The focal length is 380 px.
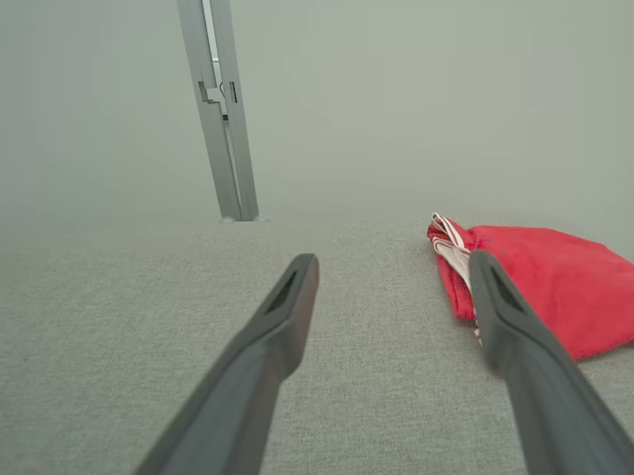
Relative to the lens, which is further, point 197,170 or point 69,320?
point 197,170

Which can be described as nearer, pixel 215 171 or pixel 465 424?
pixel 465 424

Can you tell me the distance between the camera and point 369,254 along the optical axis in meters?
0.389

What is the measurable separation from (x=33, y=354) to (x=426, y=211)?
0.662 metres

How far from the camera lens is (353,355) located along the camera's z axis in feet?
0.883

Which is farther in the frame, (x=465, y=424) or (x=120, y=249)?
(x=120, y=249)

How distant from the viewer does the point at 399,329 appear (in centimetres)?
28.7

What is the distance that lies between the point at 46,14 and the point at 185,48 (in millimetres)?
222

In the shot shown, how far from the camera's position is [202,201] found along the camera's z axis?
80.5 centimetres

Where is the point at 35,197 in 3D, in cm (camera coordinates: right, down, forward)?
(-55.1, -7.9, 82.6)

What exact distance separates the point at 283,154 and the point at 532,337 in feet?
2.327

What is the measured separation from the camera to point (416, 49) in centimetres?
64.2

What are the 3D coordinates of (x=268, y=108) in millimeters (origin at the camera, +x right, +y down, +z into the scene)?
(-85, -237, 711)

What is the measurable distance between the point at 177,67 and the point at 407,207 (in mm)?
495

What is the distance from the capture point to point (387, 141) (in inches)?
28.34

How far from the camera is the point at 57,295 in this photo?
0.362m

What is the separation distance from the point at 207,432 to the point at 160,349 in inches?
9.77

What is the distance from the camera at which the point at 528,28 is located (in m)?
0.608

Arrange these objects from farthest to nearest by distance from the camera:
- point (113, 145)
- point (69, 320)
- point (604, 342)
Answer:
point (113, 145)
point (69, 320)
point (604, 342)

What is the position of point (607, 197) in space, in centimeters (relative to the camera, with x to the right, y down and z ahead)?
(64.7, -8.9, 74.5)

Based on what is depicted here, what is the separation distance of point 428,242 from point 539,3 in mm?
519

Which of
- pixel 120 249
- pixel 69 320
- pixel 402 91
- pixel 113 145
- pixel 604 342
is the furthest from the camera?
pixel 113 145

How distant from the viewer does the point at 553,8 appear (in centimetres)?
58.8
